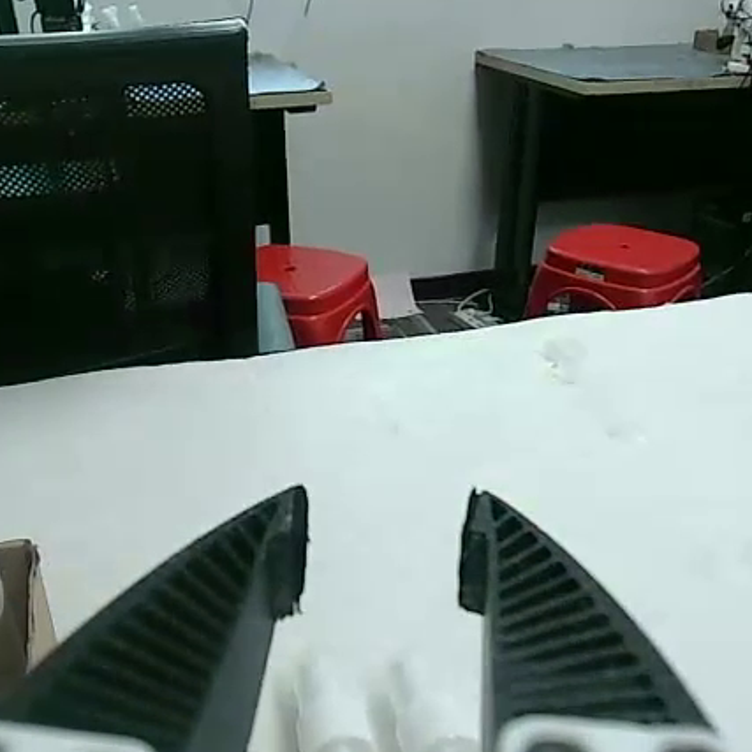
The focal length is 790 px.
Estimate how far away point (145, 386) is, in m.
0.472
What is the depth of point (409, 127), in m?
2.283
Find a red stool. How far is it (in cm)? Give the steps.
Pixel: (617, 268)
Endpoints: (536, 273), (697, 259)
Size in pixels = sqrt((697 - 536)^2 + (273 - 259)^2) = 162 px
Actual size ≈ 33.7 cm
Distance = focal length * actual size / size in pixels = 790 * 33.7 / 162 = 164.3 cm
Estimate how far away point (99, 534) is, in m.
0.355
